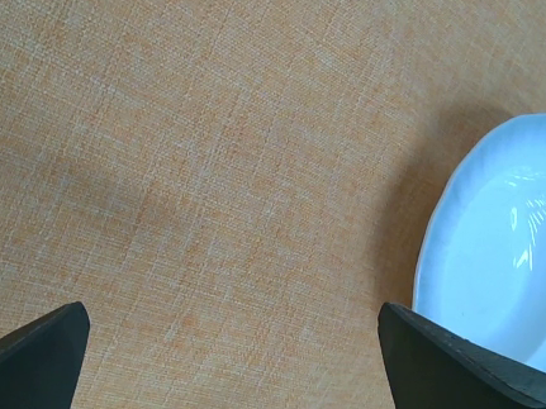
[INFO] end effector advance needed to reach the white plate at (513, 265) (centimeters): 8.3
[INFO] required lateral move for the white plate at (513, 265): right
